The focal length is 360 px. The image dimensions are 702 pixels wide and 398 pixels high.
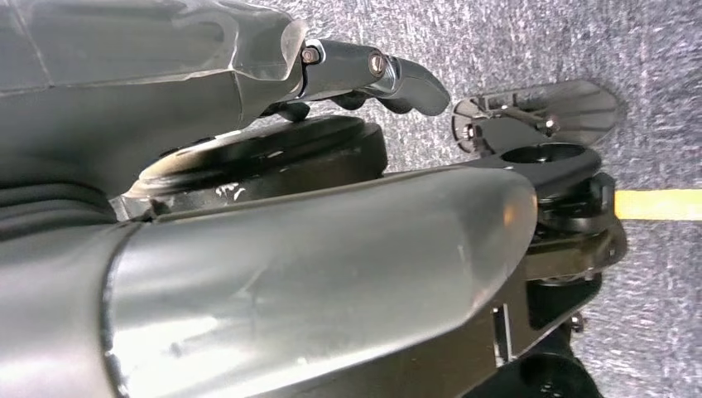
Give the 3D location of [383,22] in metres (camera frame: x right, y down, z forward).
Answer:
(0.068, -0.395, 0.782)

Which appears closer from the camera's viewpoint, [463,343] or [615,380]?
[463,343]

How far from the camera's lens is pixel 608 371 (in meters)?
0.761

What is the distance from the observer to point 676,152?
21.50 inches

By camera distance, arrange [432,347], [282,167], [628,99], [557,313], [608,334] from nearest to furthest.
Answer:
[282,167], [432,347], [557,313], [628,99], [608,334]

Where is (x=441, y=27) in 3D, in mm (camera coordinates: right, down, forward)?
(179, -351, 715)

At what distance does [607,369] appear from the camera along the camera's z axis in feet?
2.496

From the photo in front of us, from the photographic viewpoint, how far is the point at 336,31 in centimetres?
85.1

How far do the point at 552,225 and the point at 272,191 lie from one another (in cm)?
17.4

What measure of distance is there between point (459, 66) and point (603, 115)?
0.276 metres

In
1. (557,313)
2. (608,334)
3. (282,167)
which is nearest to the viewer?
(282,167)

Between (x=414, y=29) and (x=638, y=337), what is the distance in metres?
0.768

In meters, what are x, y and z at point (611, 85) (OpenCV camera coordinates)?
(0.417, -0.187, 0.569)

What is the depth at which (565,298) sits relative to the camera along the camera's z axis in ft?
0.731

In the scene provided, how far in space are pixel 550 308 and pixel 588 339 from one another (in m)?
0.704

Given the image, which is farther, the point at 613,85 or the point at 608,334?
the point at 608,334

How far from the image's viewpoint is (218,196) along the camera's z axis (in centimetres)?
12.4

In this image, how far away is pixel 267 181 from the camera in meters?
0.126

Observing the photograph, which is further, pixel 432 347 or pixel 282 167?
pixel 432 347

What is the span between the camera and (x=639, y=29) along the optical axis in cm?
52.6

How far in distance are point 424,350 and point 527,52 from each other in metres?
0.641

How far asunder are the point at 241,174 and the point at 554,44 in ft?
2.177

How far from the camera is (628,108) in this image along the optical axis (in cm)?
56.4
